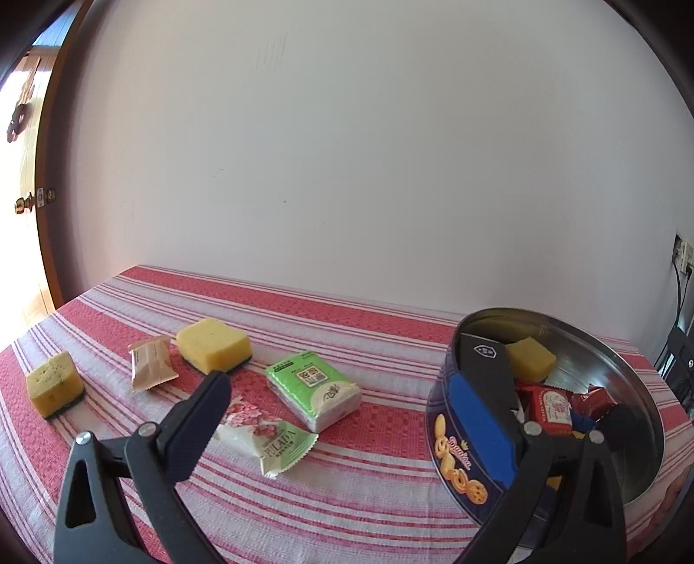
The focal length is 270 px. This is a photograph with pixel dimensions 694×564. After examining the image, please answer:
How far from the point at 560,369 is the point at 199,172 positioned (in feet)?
2.037

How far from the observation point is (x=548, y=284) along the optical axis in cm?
34.8

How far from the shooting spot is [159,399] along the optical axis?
0.185m

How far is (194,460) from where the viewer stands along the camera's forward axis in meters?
0.067

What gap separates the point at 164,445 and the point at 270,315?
29.1cm

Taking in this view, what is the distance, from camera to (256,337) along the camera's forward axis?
0.974 ft

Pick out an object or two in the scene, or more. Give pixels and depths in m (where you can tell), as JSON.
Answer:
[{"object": "round cookie tin", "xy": [460, 469], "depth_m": 0.132}, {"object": "green packet", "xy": [315, 391], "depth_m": 0.195}, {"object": "beige packet", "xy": [152, 363], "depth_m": 0.199}, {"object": "wooden door", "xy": [26, 217]}, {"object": "black box", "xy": [482, 369], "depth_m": 0.178}, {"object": "white-pink packet", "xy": [265, 438], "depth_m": 0.158}]

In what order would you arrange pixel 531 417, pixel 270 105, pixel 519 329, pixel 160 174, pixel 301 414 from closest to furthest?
1. pixel 531 417
2. pixel 301 414
3. pixel 519 329
4. pixel 270 105
5. pixel 160 174

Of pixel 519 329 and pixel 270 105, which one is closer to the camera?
pixel 519 329

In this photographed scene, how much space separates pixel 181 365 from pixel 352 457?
18.7cm

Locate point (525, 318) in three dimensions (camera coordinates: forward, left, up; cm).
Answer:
(27.7, -23.3, -2.8)

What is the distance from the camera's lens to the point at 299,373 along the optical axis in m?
0.212

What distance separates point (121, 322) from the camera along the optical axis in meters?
0.275

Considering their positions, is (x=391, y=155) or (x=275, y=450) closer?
(x=275, y=450)

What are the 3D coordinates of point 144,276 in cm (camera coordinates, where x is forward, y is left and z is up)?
(41.7, 38.3, 3.8)

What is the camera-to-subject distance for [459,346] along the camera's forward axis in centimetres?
20.4

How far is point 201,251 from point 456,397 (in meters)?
0.467

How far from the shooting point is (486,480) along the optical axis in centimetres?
10.9
